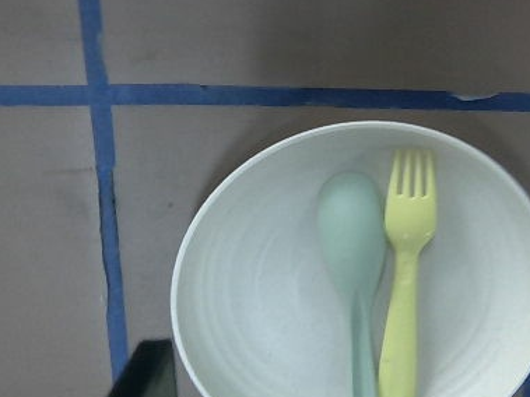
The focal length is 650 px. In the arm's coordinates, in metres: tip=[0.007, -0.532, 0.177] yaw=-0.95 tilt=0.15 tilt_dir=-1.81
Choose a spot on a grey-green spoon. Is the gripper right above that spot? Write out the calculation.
Grey-green spoon: pixel (350, 204)
Spot straight below the gripper: (318, 156)
Error right in the picture: about 0.016 m
Error up in the picture: about -0.026 m
Picture right, in the arm's axes = (cos(yaw), sin(yaw)) = (cos(-0.95), sin(-0.95)) = (0.582, -0.813)
Picture up, in the arm's axes = (-sin(yaw), cos(yaw)) = (0.813, 0.582)
Move = error right * picture right + error up * picture up = 0.016 * (0.582, -0.813) + (-0.026) * (0.813, 0.582) = (-0.012, -0.028) m
Goal = tip + move = (0.007, -0.532) + (-0.012, -0.028) = (-0.005, -0.560) m
Distance to move = sqrt((-0.012)^2 + (-0.028)^2) = 0.030 m
Lined up (within 0.02 m)? 0.030 >= 0.02, so no
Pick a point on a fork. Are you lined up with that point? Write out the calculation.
Fork: pixel (410, 215)
Spot straight below the gripper: (318, 156)
Error right in the picture: about 0.045 m
Error up in the picture: about -0.030 m
Picture right, in the arm's axes = (cos(yaw), sin(yaw)) = (cos(-0.95), sin(-0.95)) = (0.582, -0.813)
Picture up, in the arm's axes = (-sin(yaw), cos(yaw)) = (0.813, 0.582)
Move = error right * picture right + error up * picture up = 0.045 * (0.582, -0.813) + (-0.030) * (0.813, 0.582) = (0.002, -0.054) m
Goal = tip + move = (0.007, -0.532) + (0.002, -0.054) = (0.009, -0.586) m
Distance to move = sqrt(0.002^2 + (-0.054)^2) = 0.054 m
Lined up (within 0.02 m)? 0.054 >= 0.02, so no
